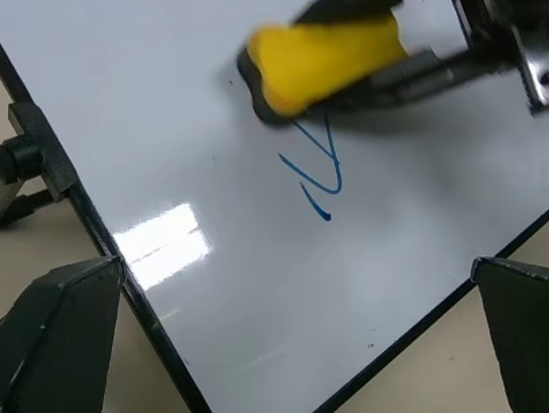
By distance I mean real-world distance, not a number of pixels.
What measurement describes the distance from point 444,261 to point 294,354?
0.087 metres

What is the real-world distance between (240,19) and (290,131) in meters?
0.053

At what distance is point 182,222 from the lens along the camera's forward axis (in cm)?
18.5

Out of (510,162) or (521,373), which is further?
(510,162)

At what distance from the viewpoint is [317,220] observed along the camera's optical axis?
211 millimetres

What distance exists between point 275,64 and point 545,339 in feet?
0.501

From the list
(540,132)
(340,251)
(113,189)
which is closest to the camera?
(113,189)

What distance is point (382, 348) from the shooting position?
0.668 feet

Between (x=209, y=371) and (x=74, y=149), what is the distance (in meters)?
0.086

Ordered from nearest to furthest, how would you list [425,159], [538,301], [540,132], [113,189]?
1. [538,301]
2. [113,189]
3. [425,159]
4. [540,132]

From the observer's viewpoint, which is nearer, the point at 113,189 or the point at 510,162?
the point at 113,189

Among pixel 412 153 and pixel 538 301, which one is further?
pixel 412 153

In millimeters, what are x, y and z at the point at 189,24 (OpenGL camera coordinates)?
(-34, 73, -214)

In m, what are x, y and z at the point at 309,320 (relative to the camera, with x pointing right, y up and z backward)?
(0.013, -0.042, -0.194)

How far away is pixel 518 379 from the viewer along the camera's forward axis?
8.8 cm

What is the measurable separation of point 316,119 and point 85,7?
10.0 cm

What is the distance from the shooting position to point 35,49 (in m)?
0.181

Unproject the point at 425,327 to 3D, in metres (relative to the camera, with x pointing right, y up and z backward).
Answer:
(0.062, -0.050, -0.218)

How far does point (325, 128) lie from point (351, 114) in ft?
0.058

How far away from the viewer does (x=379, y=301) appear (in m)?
0.211

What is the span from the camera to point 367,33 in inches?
8.61

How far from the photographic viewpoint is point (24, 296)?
0.074 m

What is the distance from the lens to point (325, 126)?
0.229 m
